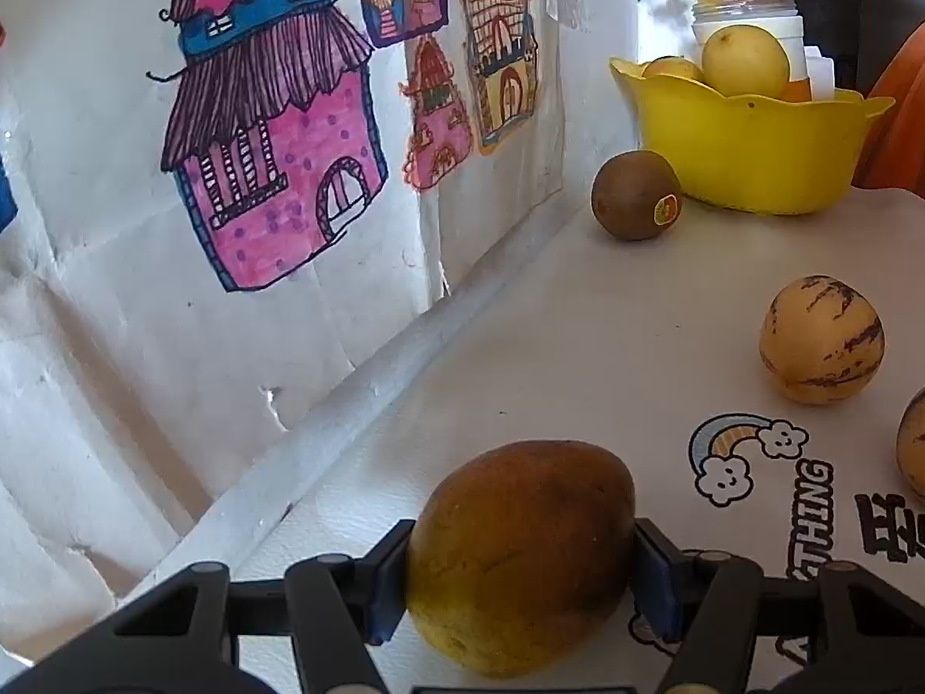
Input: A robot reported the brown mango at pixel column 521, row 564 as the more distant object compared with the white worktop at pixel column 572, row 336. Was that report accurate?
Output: no
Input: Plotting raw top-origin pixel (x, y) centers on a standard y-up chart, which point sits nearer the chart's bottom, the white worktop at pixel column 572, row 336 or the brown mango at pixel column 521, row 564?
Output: the white worktop
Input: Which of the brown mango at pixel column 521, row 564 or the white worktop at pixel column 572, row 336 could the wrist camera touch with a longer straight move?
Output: the white worktop
